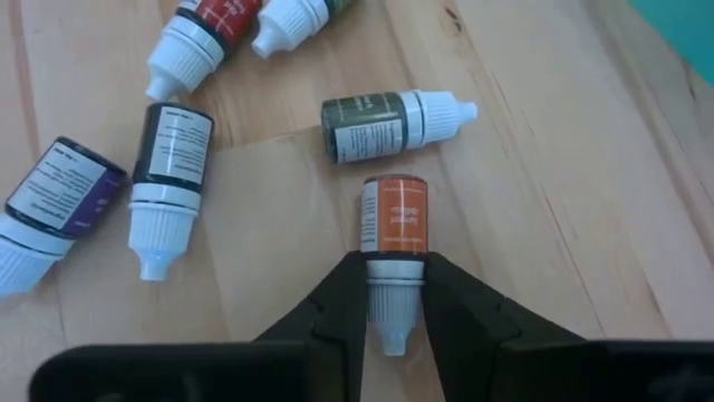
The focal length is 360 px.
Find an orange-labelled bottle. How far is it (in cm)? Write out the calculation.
Position in the image: (393, 218)
Edges: (394, 174), (394, 355)
Size in the image = 355 - 174 = 181 px
Real size ≈ 4.9 cm
Depth = focal length · real size / size in the image = 360 · 4.9 / 181 = 9.7 cm
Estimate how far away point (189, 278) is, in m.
0.107
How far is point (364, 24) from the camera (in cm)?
13.0
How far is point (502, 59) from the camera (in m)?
0.131
